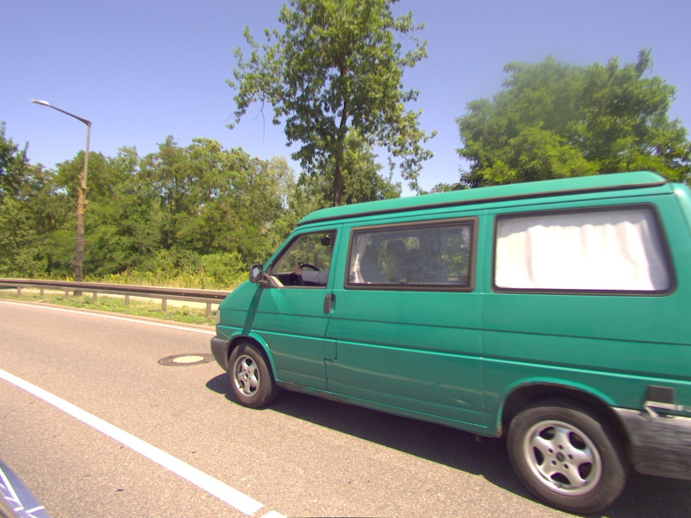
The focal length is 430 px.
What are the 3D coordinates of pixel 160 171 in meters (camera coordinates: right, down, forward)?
(-15.05, -6.95, 34.78)

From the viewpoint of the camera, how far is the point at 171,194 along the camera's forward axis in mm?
34224

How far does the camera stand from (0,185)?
79.4ft

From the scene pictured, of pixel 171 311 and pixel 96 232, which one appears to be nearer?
pixel 171 311

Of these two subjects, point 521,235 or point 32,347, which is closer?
point 521,235

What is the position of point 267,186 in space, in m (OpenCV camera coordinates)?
(-5.88, -5.37, 32.60)

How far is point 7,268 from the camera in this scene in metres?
34.4

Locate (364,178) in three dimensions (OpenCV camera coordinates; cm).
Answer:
(114, -462, 2550)

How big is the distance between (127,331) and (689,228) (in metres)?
9.74

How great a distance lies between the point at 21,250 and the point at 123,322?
34.7 meters

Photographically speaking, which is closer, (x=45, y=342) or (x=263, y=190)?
(x=45, y=342)

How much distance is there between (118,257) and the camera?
109 feet

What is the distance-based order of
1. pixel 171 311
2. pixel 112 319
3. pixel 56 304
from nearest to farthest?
1. pixel 112 319
2. pixel 171 311
3. pixel 56 304

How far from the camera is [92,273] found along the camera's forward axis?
31969mm

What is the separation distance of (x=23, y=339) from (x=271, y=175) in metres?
29.6

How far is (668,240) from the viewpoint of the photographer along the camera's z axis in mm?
2333

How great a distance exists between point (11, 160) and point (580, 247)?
27401 millimetres

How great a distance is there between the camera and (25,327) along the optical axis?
9.84 meters

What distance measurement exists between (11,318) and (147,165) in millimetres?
24993

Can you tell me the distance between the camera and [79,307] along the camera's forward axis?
13176 millimetres

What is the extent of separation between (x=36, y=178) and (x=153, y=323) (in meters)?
39.7

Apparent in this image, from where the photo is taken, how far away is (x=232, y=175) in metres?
31.9

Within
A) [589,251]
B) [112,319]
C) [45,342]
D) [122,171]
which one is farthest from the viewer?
[122,171]
